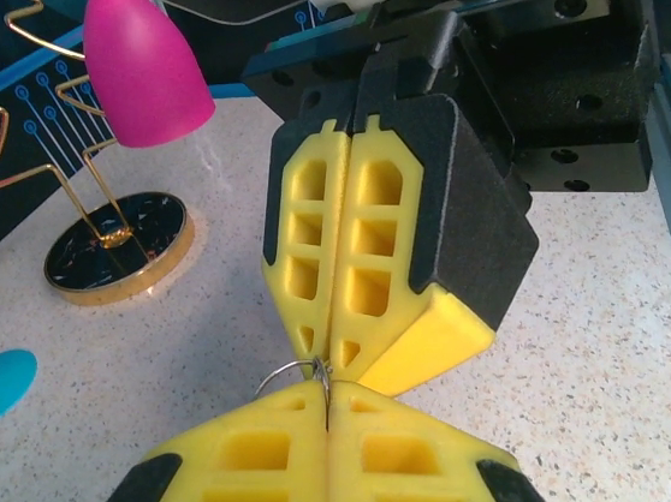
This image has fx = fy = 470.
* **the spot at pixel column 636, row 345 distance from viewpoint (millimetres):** 317
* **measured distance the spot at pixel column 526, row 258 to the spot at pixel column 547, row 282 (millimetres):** 272
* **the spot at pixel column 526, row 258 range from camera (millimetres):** 121
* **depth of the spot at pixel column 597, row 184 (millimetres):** 125
